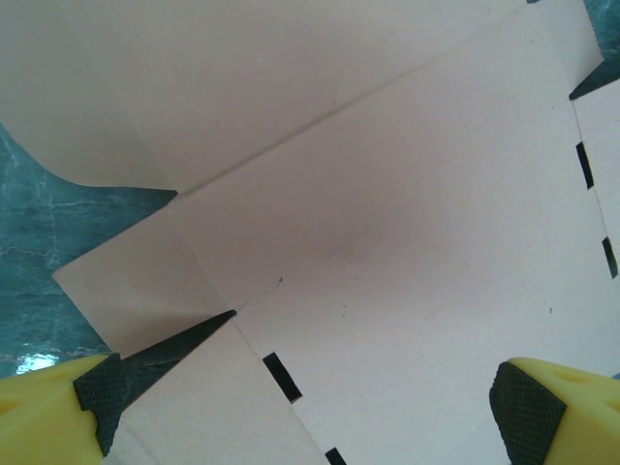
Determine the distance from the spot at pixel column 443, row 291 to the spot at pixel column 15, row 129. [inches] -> 6.3 in
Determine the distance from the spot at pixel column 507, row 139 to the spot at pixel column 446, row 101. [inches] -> 1.3 in
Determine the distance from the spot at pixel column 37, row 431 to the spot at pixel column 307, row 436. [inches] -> 4.0 in
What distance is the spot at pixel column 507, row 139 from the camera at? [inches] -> 6.2 in
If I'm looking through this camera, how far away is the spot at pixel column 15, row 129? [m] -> 0.111 m
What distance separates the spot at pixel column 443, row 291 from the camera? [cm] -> 15.7 cm
